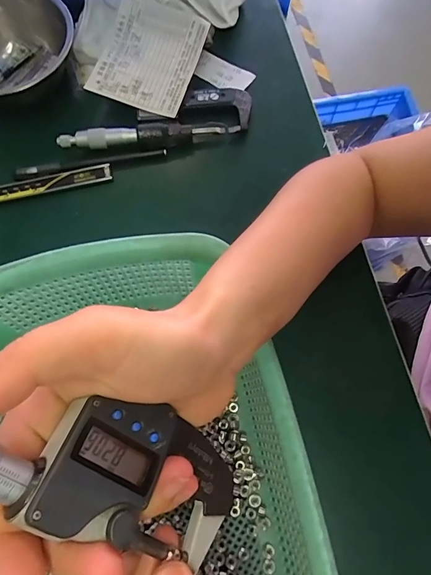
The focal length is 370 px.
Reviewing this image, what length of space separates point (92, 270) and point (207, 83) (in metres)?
0.242

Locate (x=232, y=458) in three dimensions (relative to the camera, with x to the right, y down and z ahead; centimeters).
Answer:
(1.2, 12.6, 27.4)

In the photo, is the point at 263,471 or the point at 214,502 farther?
the point at 263,471

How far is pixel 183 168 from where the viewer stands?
0.370 m

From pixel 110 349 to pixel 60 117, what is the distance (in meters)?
0.370

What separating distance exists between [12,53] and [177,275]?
297 mm

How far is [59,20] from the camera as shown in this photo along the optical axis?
354 mm

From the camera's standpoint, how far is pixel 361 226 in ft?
0.850

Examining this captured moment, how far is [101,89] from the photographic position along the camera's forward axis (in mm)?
348

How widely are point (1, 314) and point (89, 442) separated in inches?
6.78

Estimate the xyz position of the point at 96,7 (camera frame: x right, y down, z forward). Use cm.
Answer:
(-12.1, -28.3, 37.9)

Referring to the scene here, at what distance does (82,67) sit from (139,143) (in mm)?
115

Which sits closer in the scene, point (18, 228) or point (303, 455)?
point (303, 455)

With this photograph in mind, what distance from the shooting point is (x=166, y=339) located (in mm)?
139

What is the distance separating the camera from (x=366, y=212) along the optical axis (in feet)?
0.837

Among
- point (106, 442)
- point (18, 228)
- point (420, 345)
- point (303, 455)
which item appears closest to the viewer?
point (106, 442)

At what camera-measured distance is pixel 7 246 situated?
341mm

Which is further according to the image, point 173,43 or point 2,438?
point 173,43

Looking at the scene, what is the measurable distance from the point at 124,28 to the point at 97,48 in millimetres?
33

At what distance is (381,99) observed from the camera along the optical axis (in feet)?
2.540

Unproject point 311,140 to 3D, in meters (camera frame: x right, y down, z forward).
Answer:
(0.095, -0.144, 0.367)

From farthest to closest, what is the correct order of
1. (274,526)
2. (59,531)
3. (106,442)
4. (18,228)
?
(18,228), (274,526), (106,442), (59,531)

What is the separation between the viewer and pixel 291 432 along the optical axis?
0.221m
